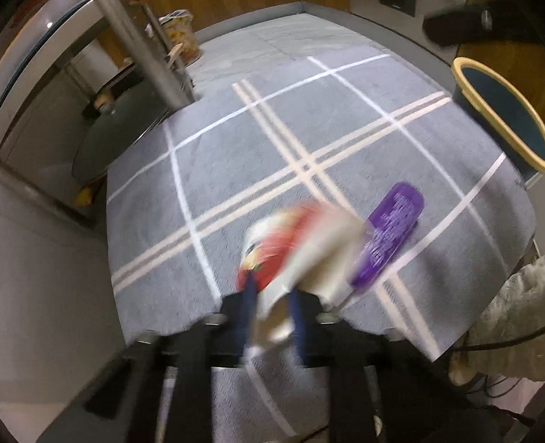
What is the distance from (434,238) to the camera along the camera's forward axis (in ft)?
0.502

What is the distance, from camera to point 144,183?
240mm

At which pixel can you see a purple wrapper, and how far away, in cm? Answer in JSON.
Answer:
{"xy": [390, 233], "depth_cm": 14.0}

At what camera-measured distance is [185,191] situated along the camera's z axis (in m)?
0.220

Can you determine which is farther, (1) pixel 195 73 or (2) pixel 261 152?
(1) pixel 195 73

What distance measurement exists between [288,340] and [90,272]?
51.3 centimetres

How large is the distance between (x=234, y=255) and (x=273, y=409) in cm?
13.5

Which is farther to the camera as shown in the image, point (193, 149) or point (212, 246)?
point (193, 149)

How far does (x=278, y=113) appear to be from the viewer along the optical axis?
24.1cm

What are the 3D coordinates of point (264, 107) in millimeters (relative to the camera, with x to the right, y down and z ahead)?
(-9, -142, 249)

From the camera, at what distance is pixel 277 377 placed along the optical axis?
0.137 m

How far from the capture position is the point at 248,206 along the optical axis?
200 mm

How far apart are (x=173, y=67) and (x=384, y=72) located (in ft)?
2.465

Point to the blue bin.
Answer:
(487,75)

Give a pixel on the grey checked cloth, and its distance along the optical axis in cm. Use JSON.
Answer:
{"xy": [257, 161], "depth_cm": 21.8}

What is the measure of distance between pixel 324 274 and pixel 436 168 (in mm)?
173

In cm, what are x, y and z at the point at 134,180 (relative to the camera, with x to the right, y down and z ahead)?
(-18.3, -5.6, 24.8)

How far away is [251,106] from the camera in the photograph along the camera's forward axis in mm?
254

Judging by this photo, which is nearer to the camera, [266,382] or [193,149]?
[266,382]

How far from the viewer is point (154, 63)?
206mm
